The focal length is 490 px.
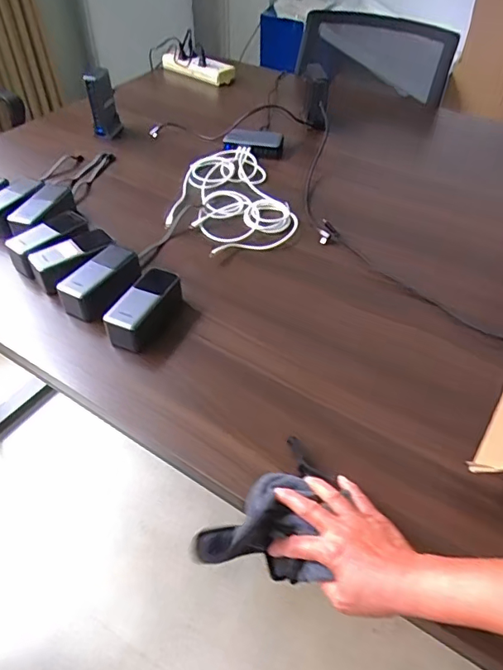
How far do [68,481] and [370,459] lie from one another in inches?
43.98

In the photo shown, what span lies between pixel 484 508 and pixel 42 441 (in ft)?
4.30

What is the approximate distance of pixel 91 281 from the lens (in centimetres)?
73.1

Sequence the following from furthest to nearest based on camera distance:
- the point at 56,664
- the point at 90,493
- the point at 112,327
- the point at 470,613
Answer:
the point at 90,493, the point at 56,664, the point at 112,327, the point at 470,613

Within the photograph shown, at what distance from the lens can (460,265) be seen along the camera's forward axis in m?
0.85

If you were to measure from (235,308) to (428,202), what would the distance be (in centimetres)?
52.6

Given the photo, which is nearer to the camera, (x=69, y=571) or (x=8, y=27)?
(x=69, y=571)

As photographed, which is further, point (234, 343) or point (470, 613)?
point (234, 343)

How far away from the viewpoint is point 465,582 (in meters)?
0.40

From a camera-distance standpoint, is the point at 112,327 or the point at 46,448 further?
the point at 46,448

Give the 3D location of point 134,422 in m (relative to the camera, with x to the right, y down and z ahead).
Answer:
(-0.146, 0.109, 0.609)

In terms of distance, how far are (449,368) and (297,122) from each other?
30.67 inches

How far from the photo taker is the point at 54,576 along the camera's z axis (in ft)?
4.09

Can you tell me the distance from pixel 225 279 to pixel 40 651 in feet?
3.15

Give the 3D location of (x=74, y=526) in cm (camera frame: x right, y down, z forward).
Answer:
(-48.3, 52.4, 133.7)

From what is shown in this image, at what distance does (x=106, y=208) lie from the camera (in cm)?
99.9

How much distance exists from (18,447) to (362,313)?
118.9cm

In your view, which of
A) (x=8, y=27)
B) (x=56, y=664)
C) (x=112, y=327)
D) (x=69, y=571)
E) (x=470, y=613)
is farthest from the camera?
(x=8, y=27)

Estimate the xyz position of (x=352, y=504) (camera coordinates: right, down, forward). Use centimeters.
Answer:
(10.4, 17.7, 50.8)

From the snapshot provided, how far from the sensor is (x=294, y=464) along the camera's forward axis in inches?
22.11

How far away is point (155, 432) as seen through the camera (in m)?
0.60

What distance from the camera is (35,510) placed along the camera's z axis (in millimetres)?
1373

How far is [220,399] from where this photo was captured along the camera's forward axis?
642mm
